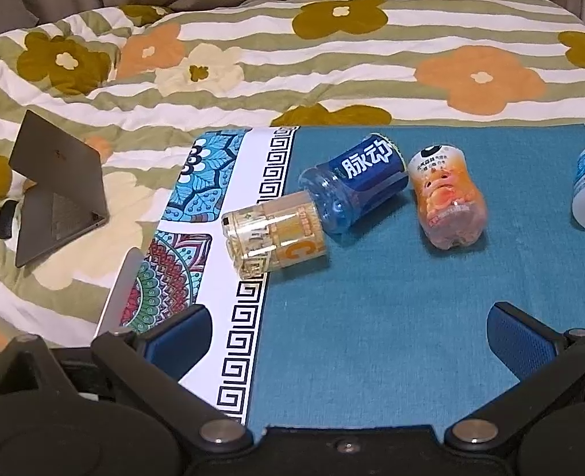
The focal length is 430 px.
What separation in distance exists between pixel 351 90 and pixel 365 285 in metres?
0.614

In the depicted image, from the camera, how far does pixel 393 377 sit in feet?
1.002

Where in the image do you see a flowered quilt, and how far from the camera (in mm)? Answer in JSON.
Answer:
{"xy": [300, 65], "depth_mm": 961}

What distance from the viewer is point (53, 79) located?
100.3cm

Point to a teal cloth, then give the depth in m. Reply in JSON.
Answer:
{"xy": [386, 289], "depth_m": 0.354}

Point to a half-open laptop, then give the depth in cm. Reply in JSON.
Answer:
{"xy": [56, 191], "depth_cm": 66.7}

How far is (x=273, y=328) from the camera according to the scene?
0.349 metres

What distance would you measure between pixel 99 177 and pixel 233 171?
0.485 m

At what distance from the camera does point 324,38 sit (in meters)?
1.008

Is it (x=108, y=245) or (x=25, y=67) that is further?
(x=25, y=67)

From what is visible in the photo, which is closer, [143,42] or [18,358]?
[18,358]

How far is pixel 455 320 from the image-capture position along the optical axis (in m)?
0.322

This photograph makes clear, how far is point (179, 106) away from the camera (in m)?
0.921

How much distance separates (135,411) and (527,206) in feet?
1.340

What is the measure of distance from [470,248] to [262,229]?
0.184 m

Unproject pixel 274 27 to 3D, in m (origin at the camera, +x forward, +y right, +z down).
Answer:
(1.078, -0.061, -0.572)

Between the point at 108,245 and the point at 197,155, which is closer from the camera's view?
the point at 197,155

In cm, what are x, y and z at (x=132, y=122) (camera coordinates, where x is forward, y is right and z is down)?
(93.4, -38.2, -26.2)

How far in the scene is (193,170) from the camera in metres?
0.491

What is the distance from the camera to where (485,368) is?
292 millimetres
